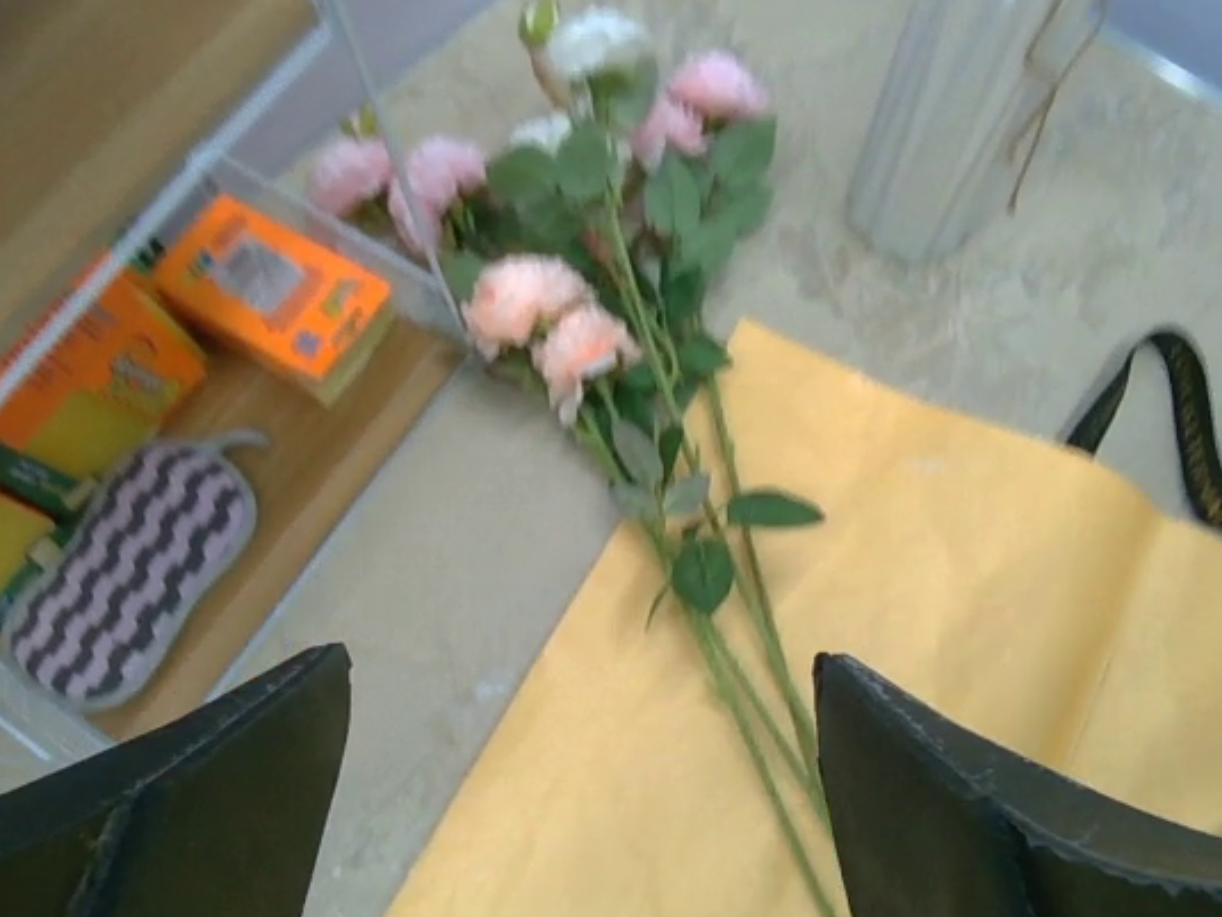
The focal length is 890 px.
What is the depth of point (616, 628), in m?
0.494
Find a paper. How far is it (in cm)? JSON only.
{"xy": [605, 904], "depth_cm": 44.8}
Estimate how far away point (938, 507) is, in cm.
51.4
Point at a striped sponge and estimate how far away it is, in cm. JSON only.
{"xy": [165, 528], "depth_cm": 48.5}
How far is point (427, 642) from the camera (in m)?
0.496
